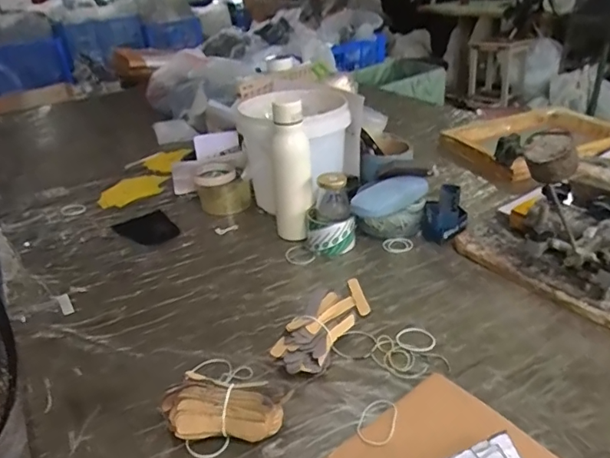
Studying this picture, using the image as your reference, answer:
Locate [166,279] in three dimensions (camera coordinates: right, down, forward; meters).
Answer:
(-0.220, 0.080, 0.781)

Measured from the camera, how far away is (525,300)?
0.682m

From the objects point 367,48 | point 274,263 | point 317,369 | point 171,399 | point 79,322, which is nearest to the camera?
point 171,399

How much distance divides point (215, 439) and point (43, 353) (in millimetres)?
284

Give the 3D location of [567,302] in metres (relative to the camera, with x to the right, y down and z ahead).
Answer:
(0.354, 0.099, 0.661)

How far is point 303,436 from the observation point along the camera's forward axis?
0.513 meters

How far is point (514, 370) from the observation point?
573 mm

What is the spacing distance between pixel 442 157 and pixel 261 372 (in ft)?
2.397

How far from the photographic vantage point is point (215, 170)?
0.992 meters

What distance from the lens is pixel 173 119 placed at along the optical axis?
148.8 cm

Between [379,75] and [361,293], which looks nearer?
[361,293]

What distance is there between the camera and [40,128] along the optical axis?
5.213 ft

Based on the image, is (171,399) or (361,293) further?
(361,293)

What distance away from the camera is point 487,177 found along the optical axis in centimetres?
104.0

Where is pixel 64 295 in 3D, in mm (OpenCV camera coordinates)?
(-363, 100, 740)

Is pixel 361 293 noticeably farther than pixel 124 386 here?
Yes

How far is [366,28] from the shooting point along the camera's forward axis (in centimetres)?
229.7

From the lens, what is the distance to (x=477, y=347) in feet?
1.995

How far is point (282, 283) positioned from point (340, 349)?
0.170 metres

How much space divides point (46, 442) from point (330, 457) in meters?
0.298

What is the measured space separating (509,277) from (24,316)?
70.7cm

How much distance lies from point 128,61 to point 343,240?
147.1cm

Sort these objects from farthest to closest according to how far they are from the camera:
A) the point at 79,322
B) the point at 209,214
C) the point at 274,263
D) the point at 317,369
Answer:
the point at 209,214 → the point at 274,263 → the point at 79,322 → the point at 317,369
